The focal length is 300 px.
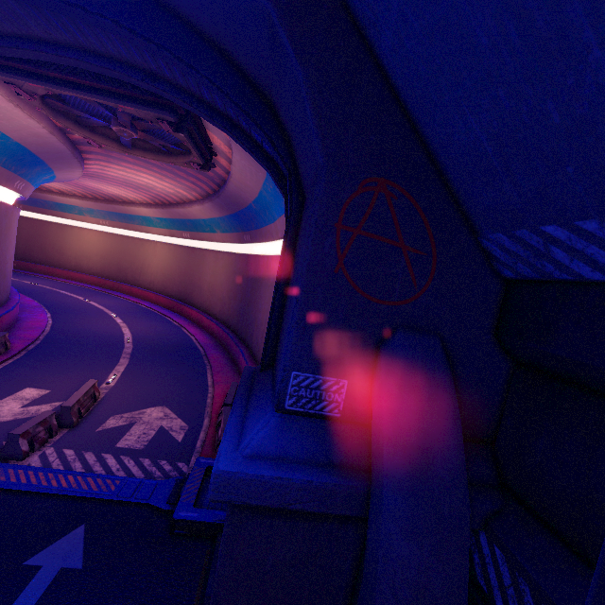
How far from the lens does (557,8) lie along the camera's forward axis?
2299mm

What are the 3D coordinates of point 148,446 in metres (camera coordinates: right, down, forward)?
(-5.37, 5.04, 10.58)

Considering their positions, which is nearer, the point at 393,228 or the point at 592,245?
the point at 592,245

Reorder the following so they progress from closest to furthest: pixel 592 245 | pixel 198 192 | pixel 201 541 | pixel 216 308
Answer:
pixel 592 245
pixel 201 541
pixel 198 192
pixel 216 308

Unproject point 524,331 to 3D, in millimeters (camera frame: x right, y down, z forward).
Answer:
(3186, 414, 4348)

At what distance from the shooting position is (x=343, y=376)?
4742mm

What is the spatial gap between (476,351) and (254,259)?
18257 millimetres

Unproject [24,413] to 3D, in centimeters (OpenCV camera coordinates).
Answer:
(-1020, 407, 1108)

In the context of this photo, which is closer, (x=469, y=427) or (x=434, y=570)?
(x=434, y=570)

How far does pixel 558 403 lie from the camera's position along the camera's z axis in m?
4.09

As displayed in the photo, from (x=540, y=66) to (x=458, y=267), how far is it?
2.61 metres

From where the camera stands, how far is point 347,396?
188 inches

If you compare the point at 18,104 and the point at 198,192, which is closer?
the point at 18,104

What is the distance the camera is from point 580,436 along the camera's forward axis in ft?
12.3

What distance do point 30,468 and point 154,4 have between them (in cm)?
1200

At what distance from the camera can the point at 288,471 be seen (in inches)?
165

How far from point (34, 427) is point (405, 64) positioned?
42.6ft

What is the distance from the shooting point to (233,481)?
13.1 ft

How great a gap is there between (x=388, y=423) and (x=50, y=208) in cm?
5473

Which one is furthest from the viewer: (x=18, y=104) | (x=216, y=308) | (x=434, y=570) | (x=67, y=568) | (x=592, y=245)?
(x=216, y=308)

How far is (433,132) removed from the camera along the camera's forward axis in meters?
4.19

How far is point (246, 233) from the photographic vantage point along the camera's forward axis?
22.6 m

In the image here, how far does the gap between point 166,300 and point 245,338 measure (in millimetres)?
18776
